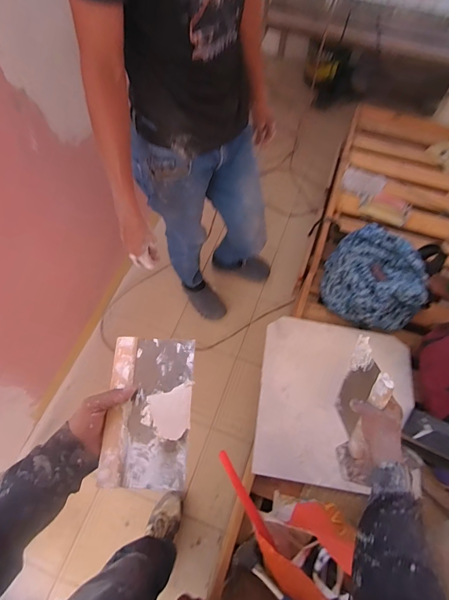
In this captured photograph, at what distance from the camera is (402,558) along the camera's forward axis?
0.427 metres

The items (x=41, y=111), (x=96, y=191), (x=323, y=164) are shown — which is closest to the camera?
(x=41, y=111)

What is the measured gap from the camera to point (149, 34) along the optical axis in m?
0.612

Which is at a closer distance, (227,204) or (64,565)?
(227,204)

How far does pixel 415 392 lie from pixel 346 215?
28.81 inches

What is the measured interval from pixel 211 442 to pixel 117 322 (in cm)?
69.4

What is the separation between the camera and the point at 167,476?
0.453m

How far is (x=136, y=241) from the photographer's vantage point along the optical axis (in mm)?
782

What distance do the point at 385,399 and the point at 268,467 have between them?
1.637ft

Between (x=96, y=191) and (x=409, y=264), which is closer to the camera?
(x=409, y=264)

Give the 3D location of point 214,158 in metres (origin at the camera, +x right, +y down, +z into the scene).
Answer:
(-0.024, -0.358, 0.881)

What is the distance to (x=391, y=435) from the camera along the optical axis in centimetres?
53.1

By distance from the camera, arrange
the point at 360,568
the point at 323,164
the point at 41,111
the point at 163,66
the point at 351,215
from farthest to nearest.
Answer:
the point at 323,164 → the point at 351,215 → the point at 41,111 → the point at 163,66 → the point at 360,568

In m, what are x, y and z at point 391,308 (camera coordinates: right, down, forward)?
(0.512, 0.025, 1.061)

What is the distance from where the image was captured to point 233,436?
142.3cm

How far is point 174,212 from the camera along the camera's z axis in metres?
1.008

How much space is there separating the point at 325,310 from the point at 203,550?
3.167 ft

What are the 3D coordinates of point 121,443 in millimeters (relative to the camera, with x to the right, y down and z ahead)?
(-140, 195, 471)

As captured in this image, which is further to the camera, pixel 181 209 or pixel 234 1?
pixel 181 209

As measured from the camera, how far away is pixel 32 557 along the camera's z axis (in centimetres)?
120.2

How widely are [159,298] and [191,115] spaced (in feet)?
3.481

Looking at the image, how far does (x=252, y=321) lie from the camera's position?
5.377 feet

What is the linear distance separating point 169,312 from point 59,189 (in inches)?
30.00
